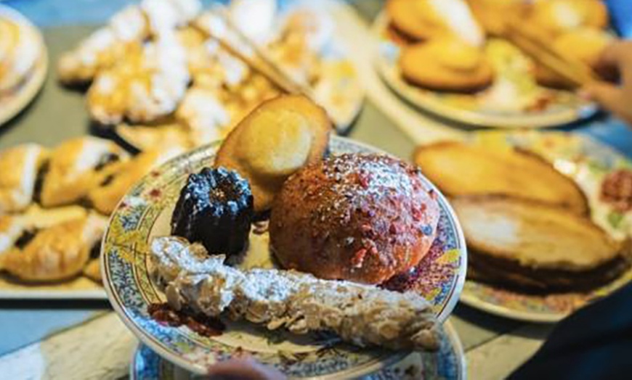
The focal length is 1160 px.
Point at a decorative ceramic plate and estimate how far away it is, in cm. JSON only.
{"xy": [490, 101], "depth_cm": 112.2}
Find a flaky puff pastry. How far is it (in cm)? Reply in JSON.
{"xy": [142, 84], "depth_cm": 101.9}
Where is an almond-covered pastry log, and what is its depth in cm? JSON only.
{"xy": [293, 299], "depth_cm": 70.0}
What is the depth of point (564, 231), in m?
0.930
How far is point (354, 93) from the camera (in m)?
1.090
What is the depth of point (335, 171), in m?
0.745
